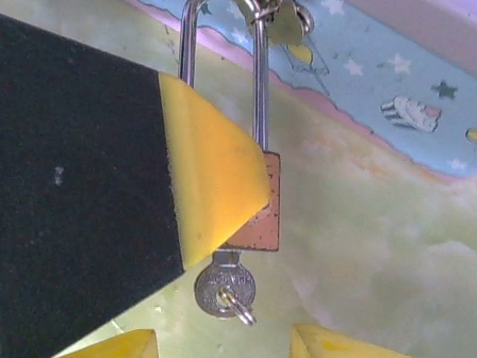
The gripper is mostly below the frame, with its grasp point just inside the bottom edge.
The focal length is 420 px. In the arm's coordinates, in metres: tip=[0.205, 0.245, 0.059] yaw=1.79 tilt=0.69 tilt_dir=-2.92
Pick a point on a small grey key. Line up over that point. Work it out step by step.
Small grey key: pixel (224, 290)
Spot straight below the gripper: (224, 328)
Offset right in the image ~ 0.001 m
Offset up in the image ~ 0.012 m
Image right, in the arm's axes = (cos(yaw), sin(yaw)) = (cos(1.79), sin(1.79)) = (-0.217, 0.976)
Image up, in the arm's axes = (-sin(yaw), cos(yaw)) = (-0.976, -0.217)
Move = offset right * image right + offset up * image up = 0.001 * (-0.217, 0.976) + 0.012 * (-0.976, -0.217) = (-0.012, -0.002) m
Target = tip + move = (0.205, 0.245) + (-0.012, -0.002) = (0.193, 0.243) m
Length of the move = sqrt((-0.012)**2 + (-0.002)**2) = 0.012 m
Already lined up (within 0.02 m)? 0.012 < 0.02, so yes
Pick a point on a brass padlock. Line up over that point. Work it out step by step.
Brass padlock: pixel (265, 210)
Spot straight below the gripper: (224, 328)
Offset right in the image ~ 0.011 m
Offset up in the image ~ 0.031 m
Image right, in the arm's axes = (cos(yaw), sin(yaw)) = (cos(1.79), sin(1.79)) = (-0.217, 0.976)
Image up, in the arm's axes = (-sin(yaw), cos(yaw)) = (-0.976, -0.217)
Move = offset right * image right + offset up * image up = 0.011 * (-0.217, 0.976) + 0.031 * (-0.976, -0.217) = (-0.033, 0.004) m
Target = tip + move = (0.205, 0.245) + (-0.033, 0.004) = (0.172, 0.249) m
Length of the move = sqrt((-0.033)**2 + 0.004**2) = 0.033 m
Already lined up (within 0.02 m)? 0.033 >= 0.02, so no
